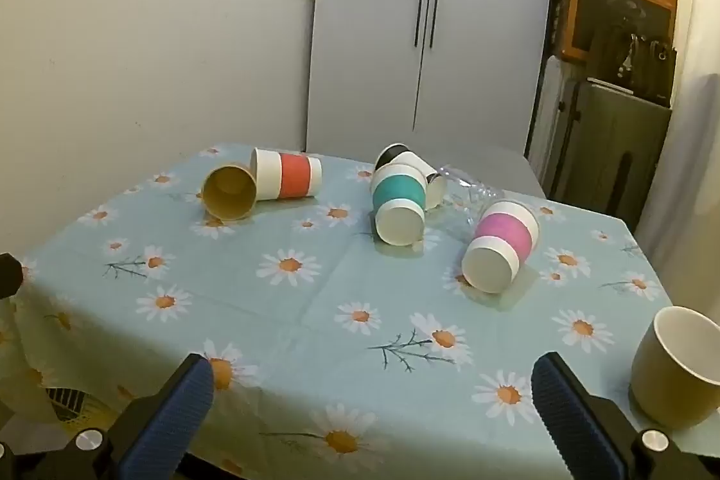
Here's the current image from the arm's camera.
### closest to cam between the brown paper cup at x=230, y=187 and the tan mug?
The tan mug.

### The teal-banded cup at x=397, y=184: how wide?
60 mm.

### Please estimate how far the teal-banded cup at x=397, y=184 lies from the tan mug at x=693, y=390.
369 mm.

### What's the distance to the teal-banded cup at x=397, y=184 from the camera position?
453 mm.

